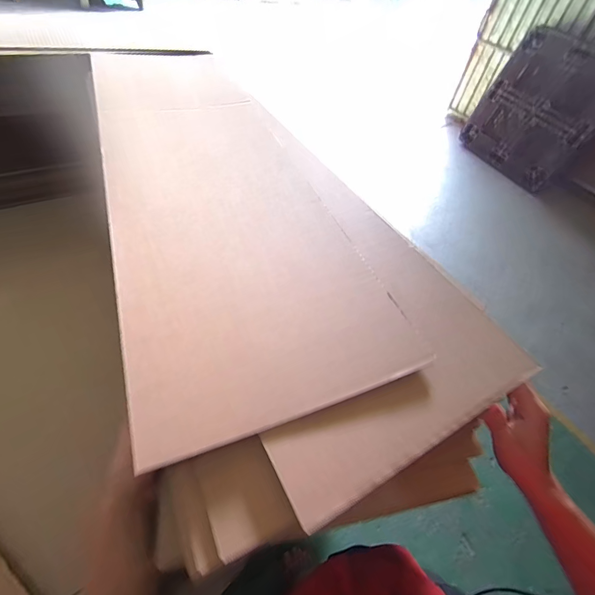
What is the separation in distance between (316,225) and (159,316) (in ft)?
0.79

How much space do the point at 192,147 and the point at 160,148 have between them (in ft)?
0.17

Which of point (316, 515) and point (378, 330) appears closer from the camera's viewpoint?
point (316, 515)

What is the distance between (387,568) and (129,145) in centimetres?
76.0

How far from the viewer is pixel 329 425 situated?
0.964 ft

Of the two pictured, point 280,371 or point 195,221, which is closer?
point 280,371

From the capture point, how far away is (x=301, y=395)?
306 millimetres

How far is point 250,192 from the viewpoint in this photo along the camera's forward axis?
49.8 cm

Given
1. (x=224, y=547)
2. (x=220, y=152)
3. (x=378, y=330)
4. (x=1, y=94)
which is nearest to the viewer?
(x=224, y=547)

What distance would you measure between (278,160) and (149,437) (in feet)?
1.51

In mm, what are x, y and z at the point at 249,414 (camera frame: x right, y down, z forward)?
(-43, 103, 289)

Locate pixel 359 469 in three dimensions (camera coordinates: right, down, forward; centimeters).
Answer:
(5.2, 14.4, 27.6)

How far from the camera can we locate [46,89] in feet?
2.78

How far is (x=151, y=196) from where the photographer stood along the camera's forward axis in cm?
46.0

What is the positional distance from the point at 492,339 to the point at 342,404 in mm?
191

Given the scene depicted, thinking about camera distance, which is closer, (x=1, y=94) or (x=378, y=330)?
(x=378, y=330)

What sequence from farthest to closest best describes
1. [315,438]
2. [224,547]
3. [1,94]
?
[1,94] → [315,438] → [224,547]

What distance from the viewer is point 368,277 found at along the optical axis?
1.334ft

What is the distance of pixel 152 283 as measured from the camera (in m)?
0.37

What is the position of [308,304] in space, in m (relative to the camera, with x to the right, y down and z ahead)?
(0.012, 0.008, 0.374)

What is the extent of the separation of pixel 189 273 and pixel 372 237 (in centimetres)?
24.4

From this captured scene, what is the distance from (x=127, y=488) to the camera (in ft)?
0.94

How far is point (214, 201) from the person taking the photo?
1.561ft
